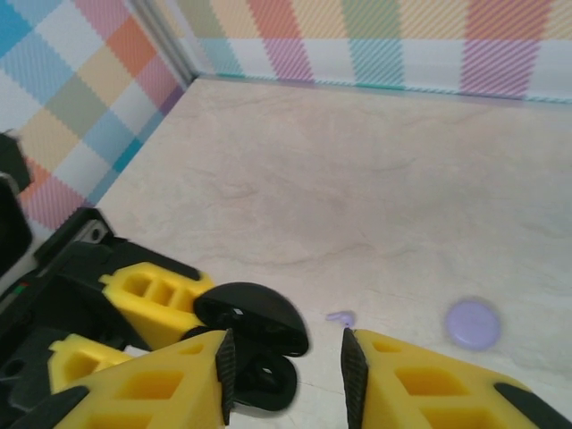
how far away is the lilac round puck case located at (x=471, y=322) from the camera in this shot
35.2 cm, roughly.
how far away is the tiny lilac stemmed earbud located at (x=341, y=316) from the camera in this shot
41.2 cm, roughly.
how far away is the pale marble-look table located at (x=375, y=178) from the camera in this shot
50.4 cm, roughly.
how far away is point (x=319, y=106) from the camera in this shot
62.3 cm, roughly.
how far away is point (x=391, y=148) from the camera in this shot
52.3 cm, roughly.
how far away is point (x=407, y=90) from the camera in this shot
59.2 cm, roughly.
